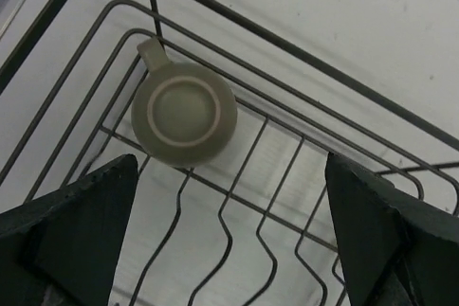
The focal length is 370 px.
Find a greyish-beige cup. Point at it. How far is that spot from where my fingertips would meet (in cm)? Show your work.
Where the fingertips would meet: at (228, 183), depth ≈ 14.8 cm
Greyish-beige cup: at (184, 104), depth ≈ 20.1 cm
Forward = object depth - fingertip depth = 20.1 - 14.8 = 5.3 cm
Right of the fingertips ≈ -2.7 cm
Down from the fingertips ≈ -3.4 cm
Distance = sqrt(forward^2 + right^2 + down^2) = sqrt(5.3^2 + (-2.7)^2 + (-3.4)^2) = 6.9 cm
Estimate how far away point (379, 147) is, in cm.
29.0
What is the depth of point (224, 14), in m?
0.18
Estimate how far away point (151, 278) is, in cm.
26.6
